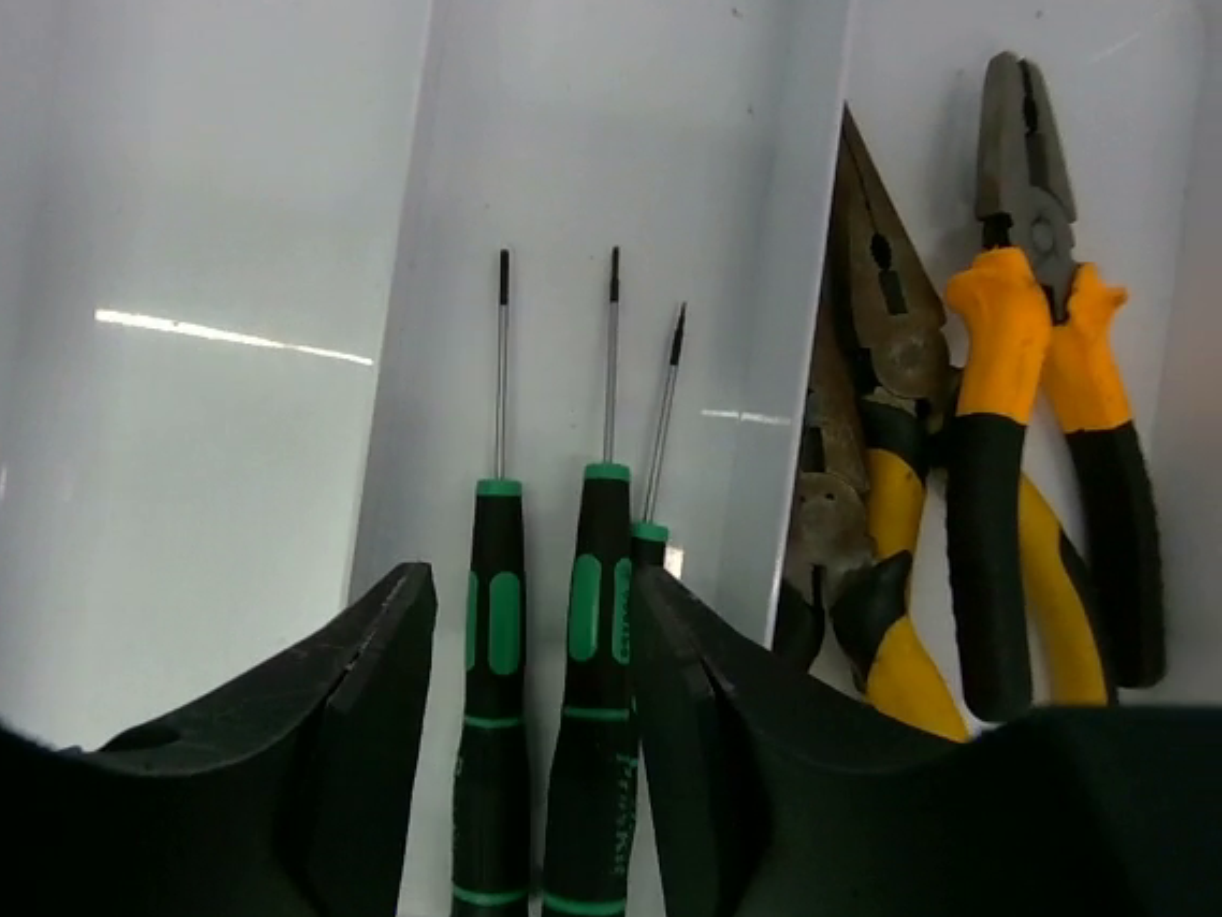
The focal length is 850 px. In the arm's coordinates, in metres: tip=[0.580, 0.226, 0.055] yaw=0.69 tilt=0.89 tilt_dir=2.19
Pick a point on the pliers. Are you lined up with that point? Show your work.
Pliers: at (1038, 308)
Where the gripper would land if lowered straight down: (518, 569)
Error right in the image ≈ 0.106 m
Error up in the image ≈ 0.054 m
Image right, in the arm's axes = (cos(yaw), sin(yaw)) = (cos(0.69), sin(0.69)) = (0.771, 0.637)
Image up, in the arm's axes = (-sin(yaw), cos(yaw)) = (-0.637, 0.771)
Move = error right * image right + error up * image up = 0.106 * (0.771, 0.637) + 0.054 * (-0.637, 0.771) = (0.047, 0.109) m
Goal = tip + move = (0.580, 0.226) + (0.047, 0.109) = (0.627, 0.335) m
Distance to move = sqrt(0.047^2 + 0.109^2) = 0.119 m
Lined up (within 0.02 m)? 0.119 >= 0.02, so no
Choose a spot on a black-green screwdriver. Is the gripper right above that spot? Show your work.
Black-green screwdriver: at (647, 533)
Where the gripper would land if lowered straight down: (518, 569)
Error right in the image ≈ 0.027 m
Error up in the image ≈ 0.008 m
Image right, in the arm's axes = (cos(yaw), sin(yaw)) = (cos(0.69), sin(0.69)) = (0.771, 0.637)
Image up, in the arm's axes = (-sin(yaw), cos(yaw)) = (-0.637, 0.771)
Move = error right * image right + error up * image up = 0.027 * (0.771, 0.637) + 0.008 * (-0.637, 0.771) = (0.016, 0.023) m
Goal = tip + move = (0.580, 0.226) + (0.016, 0.023) = (0.596, 0.249) m
Distance to move = sqrt(0.016^2 + 0.023^2) = 0.028 m
Lined up (within 0.02 m)? 0.028 >= 0.02, so no
